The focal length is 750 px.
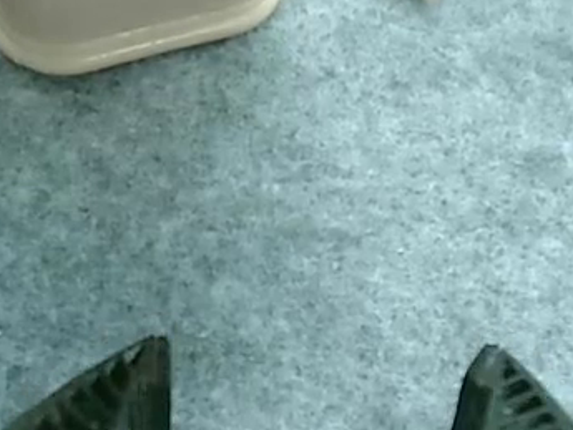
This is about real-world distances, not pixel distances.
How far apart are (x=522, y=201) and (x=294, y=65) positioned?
0.063 m

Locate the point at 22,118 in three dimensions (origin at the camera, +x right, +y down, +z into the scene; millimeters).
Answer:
(-58, -21, 162)

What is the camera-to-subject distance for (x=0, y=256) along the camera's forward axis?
5.99 inches

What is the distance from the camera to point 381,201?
17.7 centimetres

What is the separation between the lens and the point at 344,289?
168 millimetres

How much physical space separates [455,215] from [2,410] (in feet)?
0.358

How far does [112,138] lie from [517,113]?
0.327 ft

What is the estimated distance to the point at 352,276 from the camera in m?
0.170

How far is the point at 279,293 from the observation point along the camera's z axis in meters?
0.164

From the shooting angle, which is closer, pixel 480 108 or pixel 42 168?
pixel 42 168

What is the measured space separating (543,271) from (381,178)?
1.72 inches

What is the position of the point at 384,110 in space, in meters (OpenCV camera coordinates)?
(0.023, -0.025, 0.184)

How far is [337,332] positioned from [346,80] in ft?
0.201

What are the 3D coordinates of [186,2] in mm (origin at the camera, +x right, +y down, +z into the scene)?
(-22, -46, 162)

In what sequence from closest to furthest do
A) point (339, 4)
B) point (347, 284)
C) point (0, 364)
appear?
point (0, 364), point (347, 284), point (339, 4)

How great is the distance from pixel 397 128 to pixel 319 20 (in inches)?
1.30

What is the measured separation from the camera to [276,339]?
16.1 centimetres

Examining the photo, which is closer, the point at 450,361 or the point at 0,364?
the point at 0,364

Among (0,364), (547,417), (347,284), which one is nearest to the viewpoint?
(547,417)

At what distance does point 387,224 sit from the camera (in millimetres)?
175

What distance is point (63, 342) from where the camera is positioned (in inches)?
5.91

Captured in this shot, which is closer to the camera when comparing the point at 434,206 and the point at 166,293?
the point at 166,293

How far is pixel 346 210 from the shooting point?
174 millimetres
